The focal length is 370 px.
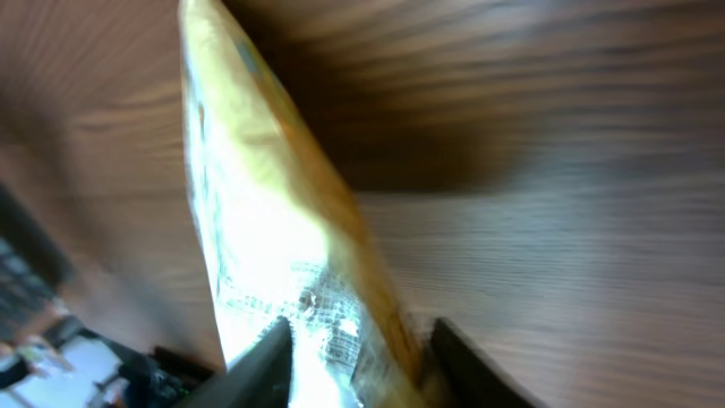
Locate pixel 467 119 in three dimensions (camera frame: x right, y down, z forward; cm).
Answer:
(4.2, -3.2, 14.3)

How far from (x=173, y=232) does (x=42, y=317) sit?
45.5cm

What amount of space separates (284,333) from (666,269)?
0.470 feet

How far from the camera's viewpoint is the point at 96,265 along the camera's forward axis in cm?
50.7

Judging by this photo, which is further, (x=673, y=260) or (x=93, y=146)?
(x=93, y=146)

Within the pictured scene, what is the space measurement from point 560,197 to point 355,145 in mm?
91

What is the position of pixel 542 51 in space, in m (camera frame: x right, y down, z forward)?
(0.060, -0.049, 0.119)

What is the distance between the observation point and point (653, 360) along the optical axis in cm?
16.1

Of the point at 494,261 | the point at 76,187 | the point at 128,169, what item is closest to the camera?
the point at 494,261

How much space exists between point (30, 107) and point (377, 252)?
352 mm

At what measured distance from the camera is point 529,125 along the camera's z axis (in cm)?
13.3

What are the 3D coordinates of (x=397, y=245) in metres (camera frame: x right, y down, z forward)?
(0.020, 0.023, 0.200)

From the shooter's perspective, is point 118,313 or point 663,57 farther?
point 118,313

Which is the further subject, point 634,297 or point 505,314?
point 505,314

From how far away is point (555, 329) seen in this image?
178mm

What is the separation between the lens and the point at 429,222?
7.10 inches

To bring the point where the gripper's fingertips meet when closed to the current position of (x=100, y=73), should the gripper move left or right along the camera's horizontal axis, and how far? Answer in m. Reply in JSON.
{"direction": "left", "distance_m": 0.176}

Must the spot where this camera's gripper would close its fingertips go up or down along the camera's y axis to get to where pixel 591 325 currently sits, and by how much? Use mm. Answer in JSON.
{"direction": "down", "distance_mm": 22}

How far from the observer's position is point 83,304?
702 mm

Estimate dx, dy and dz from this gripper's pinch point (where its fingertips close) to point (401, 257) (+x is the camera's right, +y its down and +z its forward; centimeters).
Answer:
(2.4, -0.4, 10.9)

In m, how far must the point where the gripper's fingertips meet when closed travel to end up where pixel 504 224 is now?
0.095

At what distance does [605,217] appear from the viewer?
138 millimetres

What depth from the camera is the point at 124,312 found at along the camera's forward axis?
57.7 cm

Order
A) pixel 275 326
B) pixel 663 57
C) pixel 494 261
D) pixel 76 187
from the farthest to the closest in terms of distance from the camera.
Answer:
1. pixel 76 187
2. pixel 494 261
3. pixel 663 57
4. pixel 275 326

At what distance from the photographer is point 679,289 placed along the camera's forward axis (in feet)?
0.455

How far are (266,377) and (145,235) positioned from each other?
35.5 cm

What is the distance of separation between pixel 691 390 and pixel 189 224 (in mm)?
327
